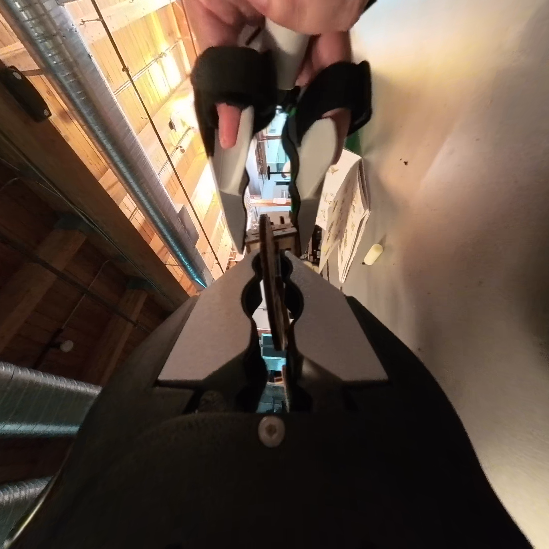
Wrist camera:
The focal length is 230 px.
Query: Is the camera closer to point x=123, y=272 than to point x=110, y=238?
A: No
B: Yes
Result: A
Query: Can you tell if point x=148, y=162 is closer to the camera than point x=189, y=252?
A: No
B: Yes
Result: B
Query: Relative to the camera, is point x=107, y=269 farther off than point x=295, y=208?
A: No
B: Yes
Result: B
